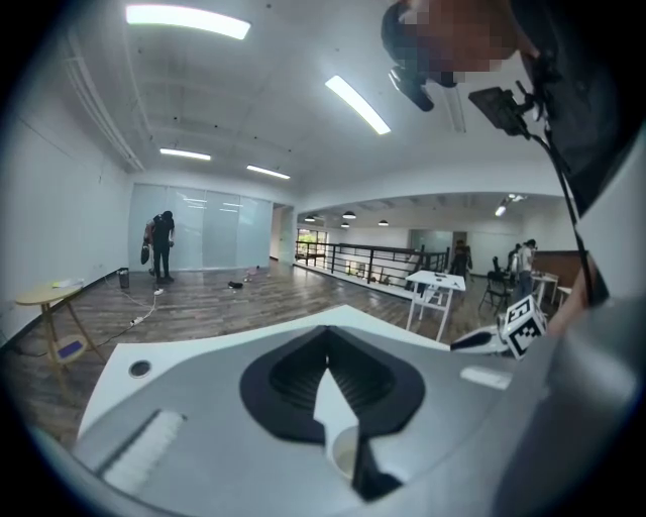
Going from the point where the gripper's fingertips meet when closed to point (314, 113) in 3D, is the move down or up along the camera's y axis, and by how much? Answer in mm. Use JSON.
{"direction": "up", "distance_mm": 2772}

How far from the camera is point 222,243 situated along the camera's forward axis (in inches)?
149.75

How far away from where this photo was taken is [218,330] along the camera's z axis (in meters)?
1.346

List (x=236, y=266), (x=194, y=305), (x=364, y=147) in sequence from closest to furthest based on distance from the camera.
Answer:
(x=194, y=305) → (x=364, y=147) → (x=236, y=266)

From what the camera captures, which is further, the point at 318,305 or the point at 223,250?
the point at 223,250

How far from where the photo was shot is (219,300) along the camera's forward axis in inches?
80.59

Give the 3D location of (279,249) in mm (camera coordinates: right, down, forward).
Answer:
(-1740, -142, 5725)

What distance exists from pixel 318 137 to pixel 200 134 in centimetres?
270.5

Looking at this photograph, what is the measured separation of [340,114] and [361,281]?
3671 mm

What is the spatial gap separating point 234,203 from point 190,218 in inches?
50.11

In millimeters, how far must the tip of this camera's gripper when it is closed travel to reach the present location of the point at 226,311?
2230

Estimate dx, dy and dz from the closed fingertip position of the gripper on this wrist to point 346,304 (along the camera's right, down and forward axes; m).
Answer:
(0.354, 0.786, 2.336)

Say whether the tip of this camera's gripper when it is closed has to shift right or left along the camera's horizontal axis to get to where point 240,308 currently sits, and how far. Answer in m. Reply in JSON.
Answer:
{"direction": "left", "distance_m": 1.180}

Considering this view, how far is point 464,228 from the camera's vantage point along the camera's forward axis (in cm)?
348.3

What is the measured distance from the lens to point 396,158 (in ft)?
9.096

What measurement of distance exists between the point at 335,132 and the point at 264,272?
3.927 meters

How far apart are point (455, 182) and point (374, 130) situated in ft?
6.353

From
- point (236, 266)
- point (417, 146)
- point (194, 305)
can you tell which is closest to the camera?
point (194, 305)

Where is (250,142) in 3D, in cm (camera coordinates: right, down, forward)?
(-180.3, -270.9, 306.9)

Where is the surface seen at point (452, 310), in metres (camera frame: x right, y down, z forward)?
(2.228, 0.994, 2.136)

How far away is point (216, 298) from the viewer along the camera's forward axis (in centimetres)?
208.9

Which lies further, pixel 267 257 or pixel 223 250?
pixel 267 257

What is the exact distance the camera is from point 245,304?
2.070 metres

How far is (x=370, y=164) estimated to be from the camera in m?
3.221

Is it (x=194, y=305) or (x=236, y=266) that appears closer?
(x=194, y=305)

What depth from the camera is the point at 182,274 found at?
2.857m

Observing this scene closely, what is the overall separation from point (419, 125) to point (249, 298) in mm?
4394
